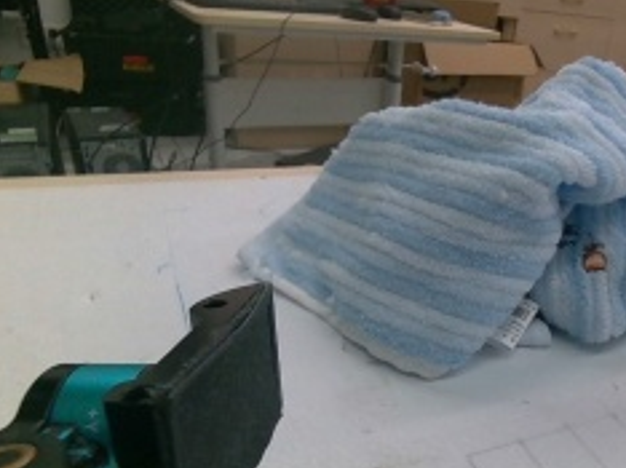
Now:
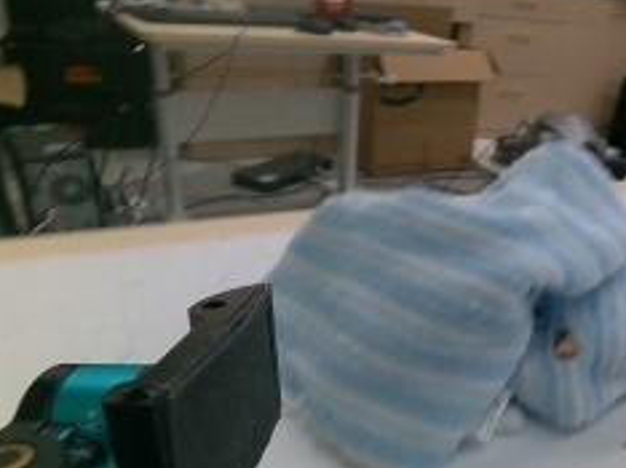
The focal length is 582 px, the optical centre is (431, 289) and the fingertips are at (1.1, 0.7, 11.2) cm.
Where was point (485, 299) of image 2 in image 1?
[515, 190]
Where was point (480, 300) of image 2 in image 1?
[510, 191]
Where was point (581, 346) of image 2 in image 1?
[611, 259]
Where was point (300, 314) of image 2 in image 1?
[334, 226]
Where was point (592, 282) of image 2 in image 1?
[623, 188]
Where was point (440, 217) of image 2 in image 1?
[473, 120]
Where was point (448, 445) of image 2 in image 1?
[473, 341]
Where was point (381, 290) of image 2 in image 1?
[411, 192]
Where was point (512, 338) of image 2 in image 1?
[540, 236]
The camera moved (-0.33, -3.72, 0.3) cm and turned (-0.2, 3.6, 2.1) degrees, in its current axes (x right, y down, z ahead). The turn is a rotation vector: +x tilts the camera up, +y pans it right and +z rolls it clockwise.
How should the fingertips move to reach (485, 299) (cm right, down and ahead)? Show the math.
Same point in image 1: (515, 190)
Lens distortion: small
With the camera's turn undone = (515, 190) rotated by (0.2, -3.6, -2.1) degrees = (474, 186)
Shift in y = 186 - 299 = -113 px
Pixels from centre = 186 - 289 = -103 px
Depth = (focal length * move down - pixels from centre * move ahead) / shift = (582 * (-3.72) - (-103) * 0.3) / (-113) = (-2165.04 - (-30.9)) / (-113) = -2134.14 / (-113) = 18.9 cm
Right of the camera = (x - centre x) * depth / focal length = (485 - 431) * 18.9 / 582 = 1.8 cm
Down from the camera = (y - centre y) * depth / focal length = (299 - 289) * 18.9 / 582 = 0.3 cm
Offset = (right, down, depth) - fingertips = (1.8, 0.3, 18.9) - (1.1, 0.7, 11.2) = (0.7, -0.4, 7.7) cm
Between the fingers? no
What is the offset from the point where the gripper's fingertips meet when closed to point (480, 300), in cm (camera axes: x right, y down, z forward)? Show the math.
Same point in image 1: (510, 191)
Lens distortion: small
With the camera's turn undone = (510, 191) rotated by (0.2, -3.6, -2.1) degrees = (469, 187)
Shift in y = 187 - 300 = -113 px
Pixels from centre = 187 - 289 = -102 px
Depth = (focal length * move down - pixels from centre * move ahead) / shift = (582 * (-3.72) - (-102) * 0.3) / (-113) = (-2165.04 - (-30.6)) / (-113) = -2134.44 / (-113) = 18.9 cm
Right of the camera = (x - centre x) * depth / focal length = (480 - 431) * 18.9 / 582 = 1.6 cm
Down from the camera = (y - centre y) * depth / focal length = (300 - 289) * 18.9 / 582 = 0.4 cm
Offset = (right, down, depth) - fingertips = (1.6, 0.4, 18.9) - (1.1, 0.7, 11.2) = (0.5, -0.3, 7.7) cm
Between the fingers? no
